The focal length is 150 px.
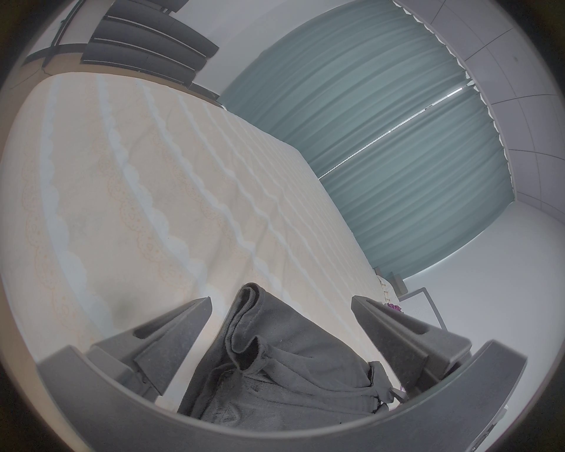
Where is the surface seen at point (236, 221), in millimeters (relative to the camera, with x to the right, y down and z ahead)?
(-60, -6, 195)

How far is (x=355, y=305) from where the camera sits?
0.086 metres

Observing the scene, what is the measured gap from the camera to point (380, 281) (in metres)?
1.332

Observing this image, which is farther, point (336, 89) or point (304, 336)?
point (336, 89)

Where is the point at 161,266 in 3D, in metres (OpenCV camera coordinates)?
(-0.093, 0.031, 0.097)

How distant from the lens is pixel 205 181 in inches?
7.34

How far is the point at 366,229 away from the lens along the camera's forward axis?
1.577 m

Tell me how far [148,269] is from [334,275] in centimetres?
39.6

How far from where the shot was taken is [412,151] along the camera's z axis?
1185mm

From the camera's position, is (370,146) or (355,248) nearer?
(355,248)

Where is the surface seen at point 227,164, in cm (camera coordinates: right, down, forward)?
(-9.6, -10.9, 25.0)

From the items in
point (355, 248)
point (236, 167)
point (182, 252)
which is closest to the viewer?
point (182, 252)

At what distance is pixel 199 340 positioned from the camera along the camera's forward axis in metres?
0.090

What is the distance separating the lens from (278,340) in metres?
0.143

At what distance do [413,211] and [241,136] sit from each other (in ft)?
6.190

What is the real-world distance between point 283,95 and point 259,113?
33.9 centimetres

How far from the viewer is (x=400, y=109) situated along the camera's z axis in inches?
41.91

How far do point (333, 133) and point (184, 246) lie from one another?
5.539ft

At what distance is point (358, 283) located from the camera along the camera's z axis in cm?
57.0

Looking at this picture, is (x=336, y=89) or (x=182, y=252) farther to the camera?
(x=336, y=89)

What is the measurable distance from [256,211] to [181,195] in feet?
0.403

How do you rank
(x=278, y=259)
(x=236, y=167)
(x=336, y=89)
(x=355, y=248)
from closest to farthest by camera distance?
1. (x=278, y=259)
2. (x=236, y=167)
3. (x=355, y=248)
4. (x=336, y=89)

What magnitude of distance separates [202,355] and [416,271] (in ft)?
8.079
